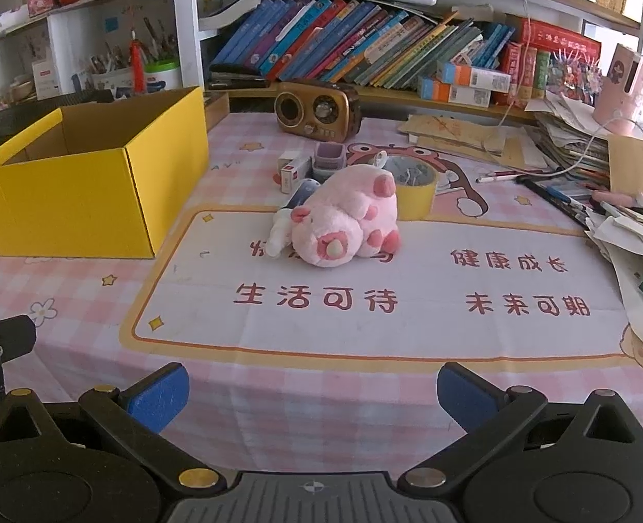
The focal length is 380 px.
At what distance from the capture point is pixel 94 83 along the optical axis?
2.752 feet

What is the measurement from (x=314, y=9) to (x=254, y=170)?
0.426 m

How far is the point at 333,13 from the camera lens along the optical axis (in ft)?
2.186

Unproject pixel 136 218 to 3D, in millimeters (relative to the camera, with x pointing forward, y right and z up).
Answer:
(324, -168, 41)

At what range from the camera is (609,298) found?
0.324 m

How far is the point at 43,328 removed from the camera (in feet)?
0.909

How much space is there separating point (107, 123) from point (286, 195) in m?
0.289

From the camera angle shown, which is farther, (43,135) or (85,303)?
(43,135)

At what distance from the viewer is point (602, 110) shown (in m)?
0.523

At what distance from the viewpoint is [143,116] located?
0.463m

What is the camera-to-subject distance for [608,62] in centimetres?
62.9

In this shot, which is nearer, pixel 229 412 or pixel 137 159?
pixel 229 412

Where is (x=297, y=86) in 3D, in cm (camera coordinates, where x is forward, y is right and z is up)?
(56.1, -3.6, 27.3)

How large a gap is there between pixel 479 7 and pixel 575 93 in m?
0.277

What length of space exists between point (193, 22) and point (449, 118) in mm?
533

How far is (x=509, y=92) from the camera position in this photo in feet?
2.245

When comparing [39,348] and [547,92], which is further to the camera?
[547,92]
